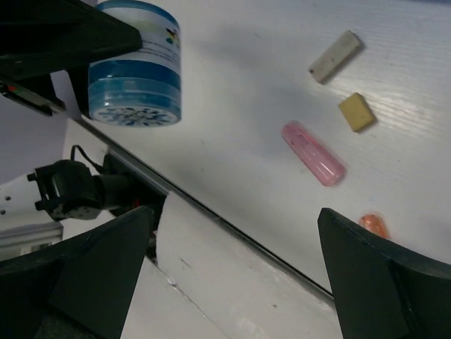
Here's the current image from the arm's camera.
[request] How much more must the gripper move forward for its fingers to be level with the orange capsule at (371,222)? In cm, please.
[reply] 6.9 cm along the approach axis.
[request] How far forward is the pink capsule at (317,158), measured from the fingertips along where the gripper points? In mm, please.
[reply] About 133 mm along the axis.
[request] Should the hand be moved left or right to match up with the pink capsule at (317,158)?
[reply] I'd say right.
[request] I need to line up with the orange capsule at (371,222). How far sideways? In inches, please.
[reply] About 5.1 in right.
